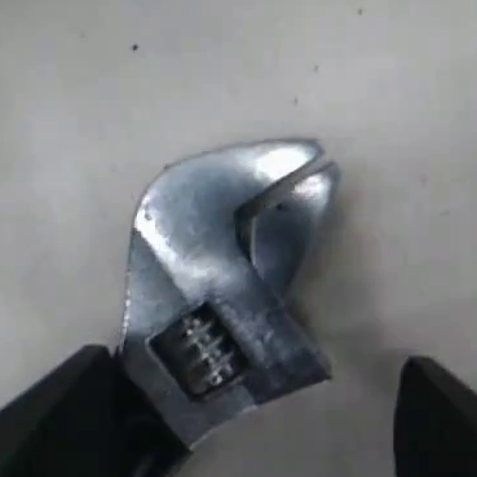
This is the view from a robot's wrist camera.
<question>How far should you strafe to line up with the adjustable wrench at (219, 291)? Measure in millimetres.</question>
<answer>left: 6 mm</answer>
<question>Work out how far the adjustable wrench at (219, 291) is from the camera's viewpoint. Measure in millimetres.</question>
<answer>~114 mm</answer>
